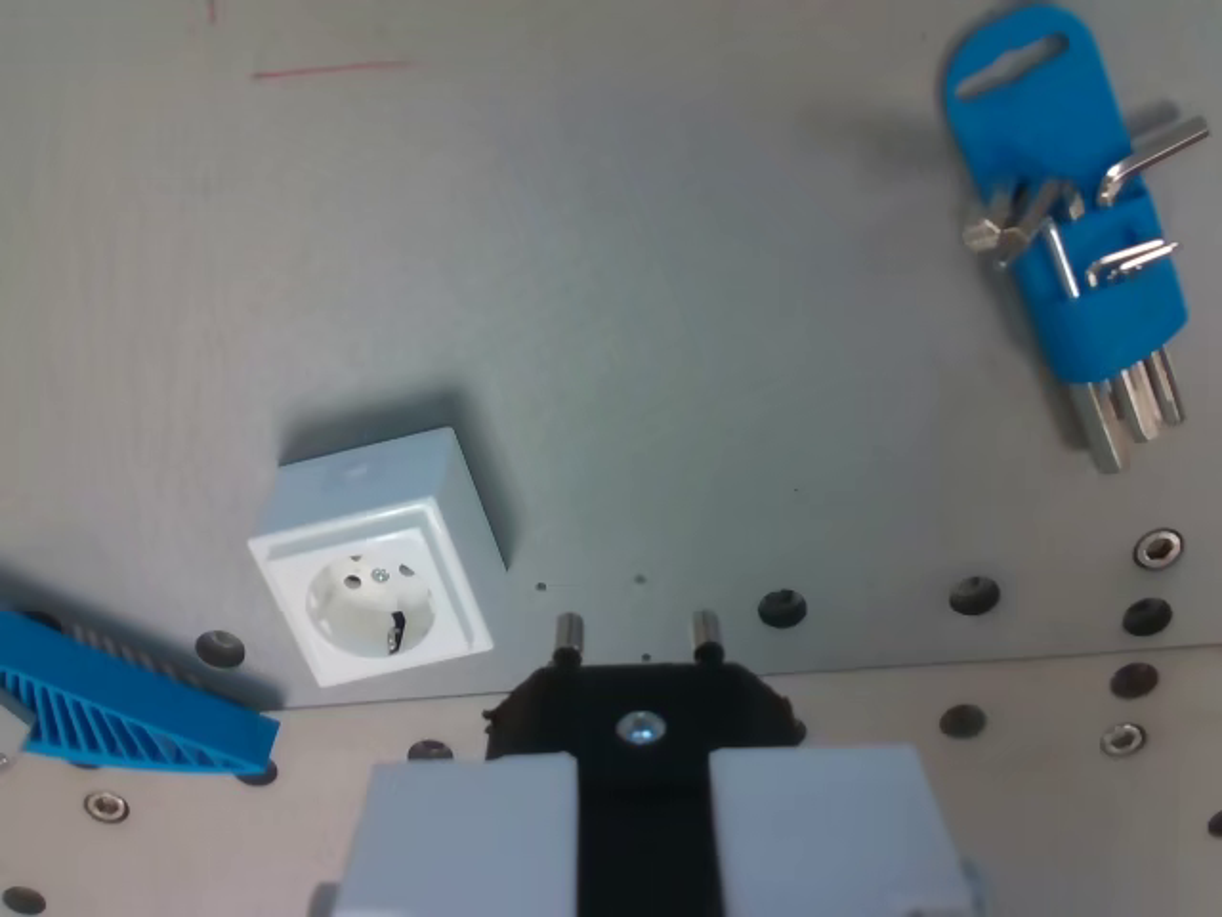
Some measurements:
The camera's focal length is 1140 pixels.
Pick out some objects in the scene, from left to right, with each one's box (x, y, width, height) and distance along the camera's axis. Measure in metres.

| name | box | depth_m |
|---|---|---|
| blue ridged plastic part | [0, 611, 279, 163] | 0.412 |
| white power socket | [250, 428, 256, 258] | 0.361 |
| blue ridged plastic part | [943, 6, 245, 378] | 0.337 |
| blue hex key set | [943, 6, 266, 466] | 0.338 |

